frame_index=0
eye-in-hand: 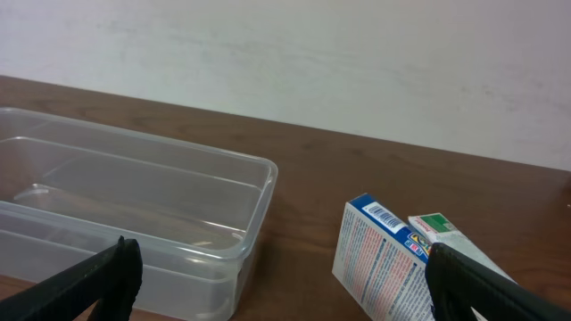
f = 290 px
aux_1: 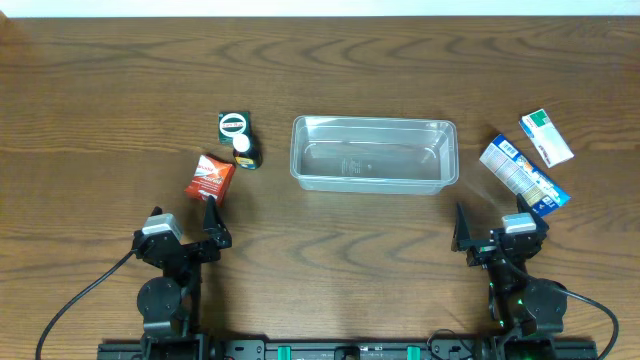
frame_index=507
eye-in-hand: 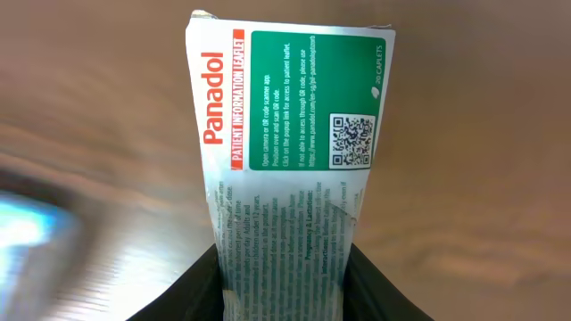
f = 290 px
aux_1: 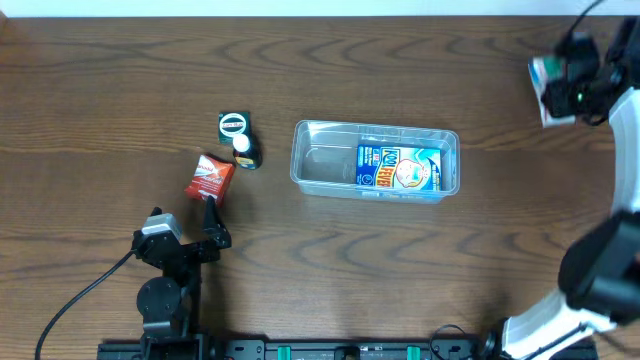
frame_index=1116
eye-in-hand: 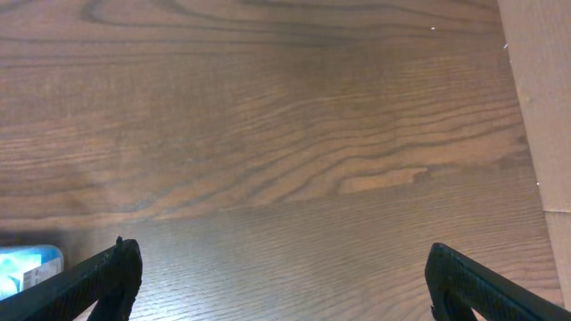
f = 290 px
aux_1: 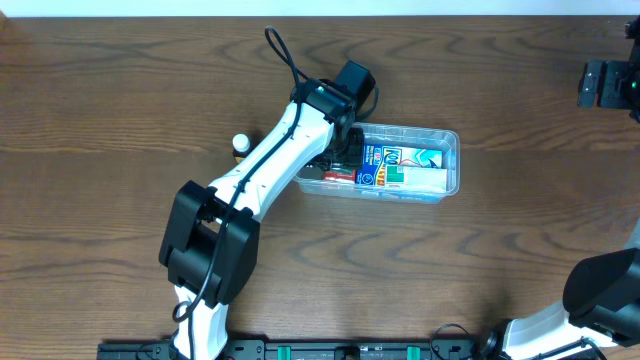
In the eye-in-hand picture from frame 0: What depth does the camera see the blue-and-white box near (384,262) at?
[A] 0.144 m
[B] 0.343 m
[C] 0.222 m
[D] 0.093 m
[C]
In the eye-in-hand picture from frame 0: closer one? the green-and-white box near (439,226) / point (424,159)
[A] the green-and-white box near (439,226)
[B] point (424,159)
[A]
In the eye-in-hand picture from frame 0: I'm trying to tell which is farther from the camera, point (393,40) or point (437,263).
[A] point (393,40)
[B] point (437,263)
[A]
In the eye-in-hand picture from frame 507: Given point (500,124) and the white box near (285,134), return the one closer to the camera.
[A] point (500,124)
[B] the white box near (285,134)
[B]
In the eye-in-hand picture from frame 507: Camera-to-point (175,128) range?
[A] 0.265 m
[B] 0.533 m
[A]
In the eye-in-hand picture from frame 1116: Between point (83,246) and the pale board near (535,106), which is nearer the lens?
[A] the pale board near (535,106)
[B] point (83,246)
[B]
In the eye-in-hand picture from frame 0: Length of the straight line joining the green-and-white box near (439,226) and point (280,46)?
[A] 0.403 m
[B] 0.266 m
[A]
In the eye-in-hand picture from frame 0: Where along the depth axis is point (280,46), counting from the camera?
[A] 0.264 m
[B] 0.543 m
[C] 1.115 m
[B]
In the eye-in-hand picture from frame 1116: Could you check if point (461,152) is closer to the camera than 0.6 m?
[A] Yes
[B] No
[A]
